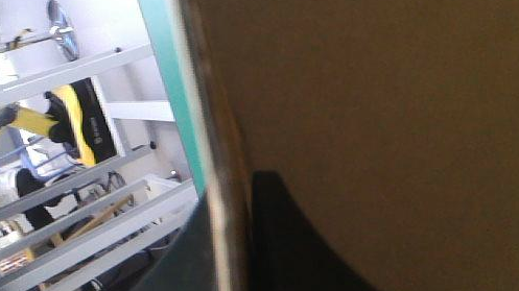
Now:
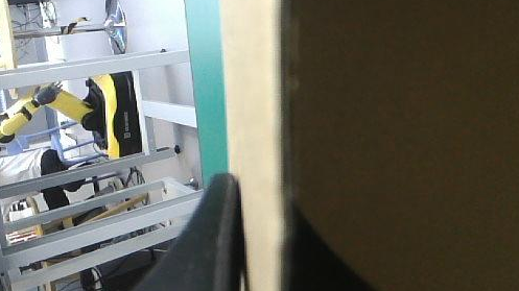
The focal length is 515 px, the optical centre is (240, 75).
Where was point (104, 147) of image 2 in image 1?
[78, 156]
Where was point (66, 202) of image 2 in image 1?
[50, 219]
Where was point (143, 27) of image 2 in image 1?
[92, 28]
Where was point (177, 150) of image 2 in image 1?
[152, 146]
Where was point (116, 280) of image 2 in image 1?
[118, 286]
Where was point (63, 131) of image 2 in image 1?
[31, 148]
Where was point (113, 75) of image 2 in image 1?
[72, 84]
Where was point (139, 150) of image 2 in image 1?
[114, 153]
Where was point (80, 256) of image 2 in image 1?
[78, 270]
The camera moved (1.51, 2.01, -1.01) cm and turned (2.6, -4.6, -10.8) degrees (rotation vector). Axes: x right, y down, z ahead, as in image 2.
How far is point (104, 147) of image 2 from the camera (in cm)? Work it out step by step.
Same point in image 1: (78, 156)
Lens distortion: small
Corrected for the turn = (78, 156) rotated by (-2.6, 4.6, 10.8) degrees = (107, 150)
Shift in x = 107 - 104 = 3 px, too small to triangulate
Depth by eye ≈ 323.2 cm
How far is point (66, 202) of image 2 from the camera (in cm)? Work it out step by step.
Same point in image 1: (50, 219)
Lens distortion: small
Corrected for the turn = (50, 219) rotated by (-2.6, 4.6, 10.8) degrees = (68, 206)
Shift in y = 206 - 202 = 4 px, too small to triangulate
Depth by eye ≈ 305.7 cm
